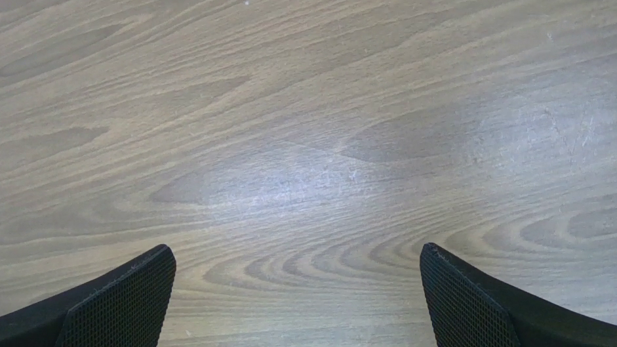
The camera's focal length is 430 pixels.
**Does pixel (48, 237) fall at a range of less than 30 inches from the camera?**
yes

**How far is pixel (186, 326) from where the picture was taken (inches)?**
approx. 12.5 inches

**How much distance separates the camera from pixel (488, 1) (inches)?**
approx. 10.1 inches

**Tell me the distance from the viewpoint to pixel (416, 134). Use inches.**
approx. 10.4 inches

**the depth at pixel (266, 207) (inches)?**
approx. 11.8 inches

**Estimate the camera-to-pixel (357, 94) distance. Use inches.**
approx. 11.1 inches

